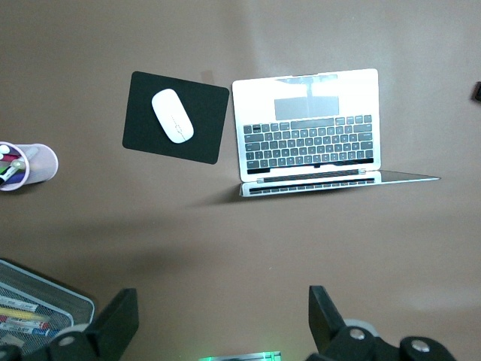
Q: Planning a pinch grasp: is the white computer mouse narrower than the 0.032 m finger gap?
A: no
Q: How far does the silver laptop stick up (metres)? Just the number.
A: 0.101
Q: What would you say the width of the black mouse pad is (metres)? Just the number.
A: 0.205
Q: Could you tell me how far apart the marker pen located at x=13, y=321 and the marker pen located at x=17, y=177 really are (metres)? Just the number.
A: 0.315
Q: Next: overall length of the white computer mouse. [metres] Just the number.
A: 0.110
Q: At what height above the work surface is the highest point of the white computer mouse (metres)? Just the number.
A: 0.025
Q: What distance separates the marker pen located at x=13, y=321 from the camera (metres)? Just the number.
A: 0.615
